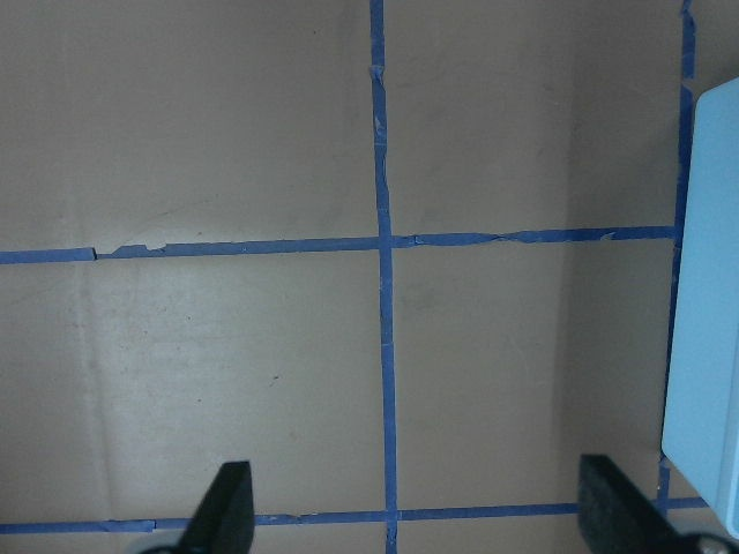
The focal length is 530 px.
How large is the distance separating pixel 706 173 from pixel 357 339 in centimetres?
29.6

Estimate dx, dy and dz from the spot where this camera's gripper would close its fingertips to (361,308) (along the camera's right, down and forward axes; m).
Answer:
(-0.023, -0.031, 0.278)

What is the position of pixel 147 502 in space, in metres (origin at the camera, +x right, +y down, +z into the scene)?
(-0.200, 0.200, 0.464)

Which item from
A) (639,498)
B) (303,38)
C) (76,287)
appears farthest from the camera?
(76,287)

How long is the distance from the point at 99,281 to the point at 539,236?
356 millimetres

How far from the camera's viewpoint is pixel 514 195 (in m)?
0.42

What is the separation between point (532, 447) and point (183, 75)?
0.41m

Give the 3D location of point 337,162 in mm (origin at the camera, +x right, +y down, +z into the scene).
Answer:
(-30, -87, 417)

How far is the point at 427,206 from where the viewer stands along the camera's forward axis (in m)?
0.42

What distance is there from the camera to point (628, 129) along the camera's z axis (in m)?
0.42

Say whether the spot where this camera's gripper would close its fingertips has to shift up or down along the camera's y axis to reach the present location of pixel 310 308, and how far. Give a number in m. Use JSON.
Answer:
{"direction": "up", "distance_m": 0.031}

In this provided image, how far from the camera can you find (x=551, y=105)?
41.2 centimetres

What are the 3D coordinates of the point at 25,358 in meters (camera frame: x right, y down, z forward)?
(-0.290, 0.070, 0.440)

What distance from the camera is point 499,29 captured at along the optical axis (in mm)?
402

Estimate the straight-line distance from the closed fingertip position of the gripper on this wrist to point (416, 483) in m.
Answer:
0.33

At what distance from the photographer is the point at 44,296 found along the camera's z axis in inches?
16.97

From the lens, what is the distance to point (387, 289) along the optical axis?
0.43m

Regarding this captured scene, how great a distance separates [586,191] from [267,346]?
0.29 m

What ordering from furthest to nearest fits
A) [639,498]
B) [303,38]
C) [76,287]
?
[76,287] > [303,38] > [639,498]

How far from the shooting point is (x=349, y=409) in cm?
45.2

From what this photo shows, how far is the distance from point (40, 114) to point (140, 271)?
140 millimetres

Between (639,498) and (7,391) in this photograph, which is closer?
(639,498)

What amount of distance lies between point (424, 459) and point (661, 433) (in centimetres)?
20.5

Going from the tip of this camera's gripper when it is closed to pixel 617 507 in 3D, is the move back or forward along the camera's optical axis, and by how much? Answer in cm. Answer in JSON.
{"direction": "back", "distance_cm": 3.8}

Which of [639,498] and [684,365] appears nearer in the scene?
[639,498]

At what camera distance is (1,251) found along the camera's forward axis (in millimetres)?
425

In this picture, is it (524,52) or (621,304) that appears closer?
(524,52)
